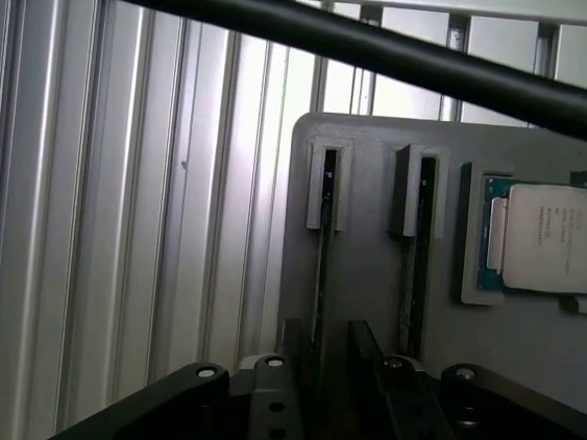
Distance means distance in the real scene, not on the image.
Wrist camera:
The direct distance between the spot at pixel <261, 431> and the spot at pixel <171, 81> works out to 15.8 cm.
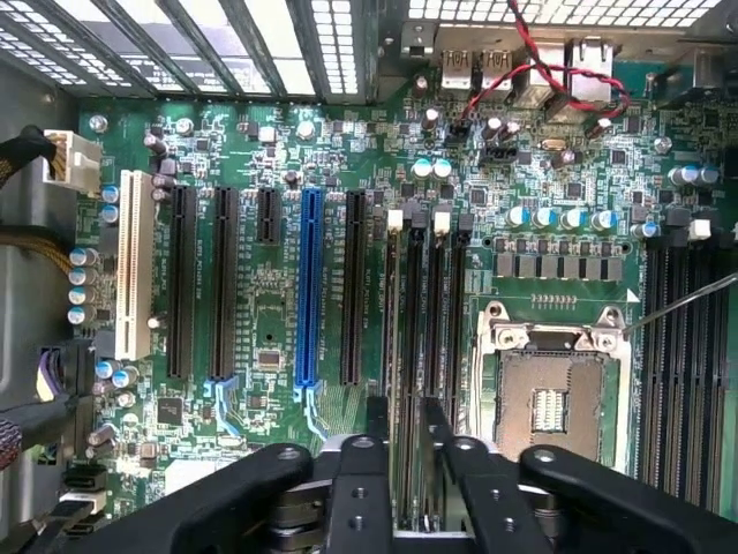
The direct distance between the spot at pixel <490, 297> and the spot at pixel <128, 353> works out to 16.9 cm.
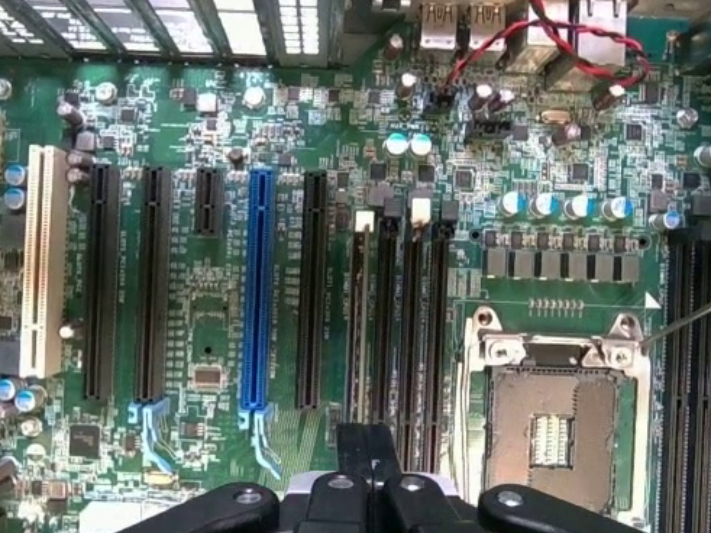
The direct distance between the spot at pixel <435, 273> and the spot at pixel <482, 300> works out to 2.3 cm.
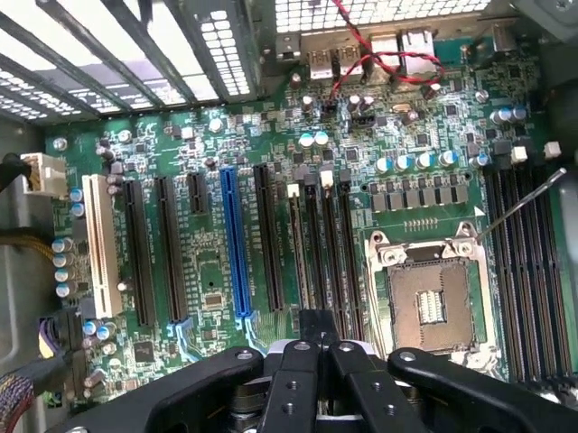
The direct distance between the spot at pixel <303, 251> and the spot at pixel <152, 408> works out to 15.1 cm.
